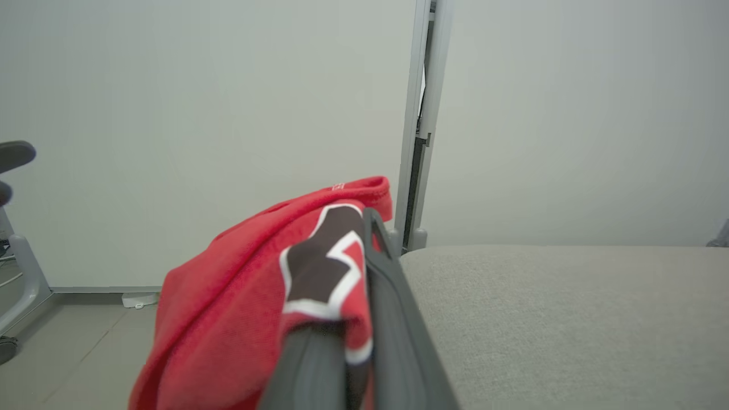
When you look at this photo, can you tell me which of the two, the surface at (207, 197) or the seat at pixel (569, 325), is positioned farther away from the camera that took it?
The surface at (207, 197)
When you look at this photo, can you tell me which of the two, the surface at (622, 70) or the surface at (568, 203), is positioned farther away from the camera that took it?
The surface at (568, 203)
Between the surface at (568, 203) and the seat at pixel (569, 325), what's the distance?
Roughly 605 mm
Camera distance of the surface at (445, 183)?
Roughly 726 mm
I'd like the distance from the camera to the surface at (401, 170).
Roughly 700 mm
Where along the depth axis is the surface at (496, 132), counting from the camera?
Roughly 679 mm
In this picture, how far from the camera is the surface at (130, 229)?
Roughly 678 mm
